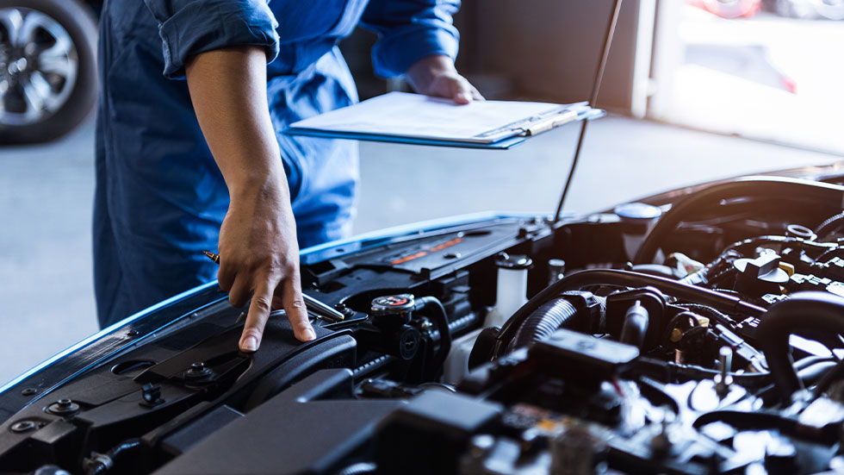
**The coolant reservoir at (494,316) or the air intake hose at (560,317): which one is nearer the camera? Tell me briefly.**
It's the air intake hose.

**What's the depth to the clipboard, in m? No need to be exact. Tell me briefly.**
1.3 meters or so.

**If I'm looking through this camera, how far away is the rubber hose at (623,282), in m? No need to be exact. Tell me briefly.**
1.1 meters from the camera.

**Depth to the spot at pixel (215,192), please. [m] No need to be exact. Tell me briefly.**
It's roughly 1.5 meters from the lens.

